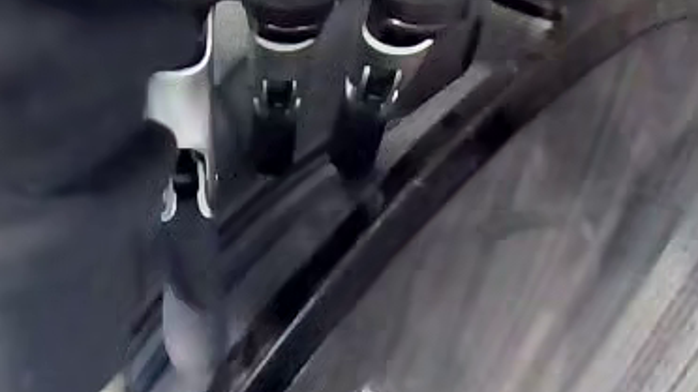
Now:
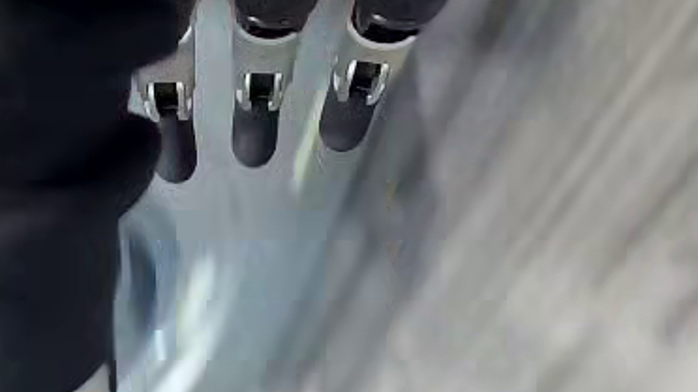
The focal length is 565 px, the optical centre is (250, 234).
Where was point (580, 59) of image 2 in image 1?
out of view
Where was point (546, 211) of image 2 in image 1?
out of view
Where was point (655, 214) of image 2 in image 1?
out of view
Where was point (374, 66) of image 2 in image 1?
on the gripper
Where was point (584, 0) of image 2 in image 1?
out of view
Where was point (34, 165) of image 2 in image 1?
on the gripper
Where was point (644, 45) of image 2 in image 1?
out of view
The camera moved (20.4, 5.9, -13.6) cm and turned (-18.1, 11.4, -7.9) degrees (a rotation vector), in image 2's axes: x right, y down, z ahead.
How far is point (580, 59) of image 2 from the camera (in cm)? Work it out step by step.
Same point in image 1: out of view, so can't triangulate
Depth: about 53.3 cm
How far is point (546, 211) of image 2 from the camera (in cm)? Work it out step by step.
Same point in image 1: out of view, so can't triangulate
Depth: about 61.0 cm
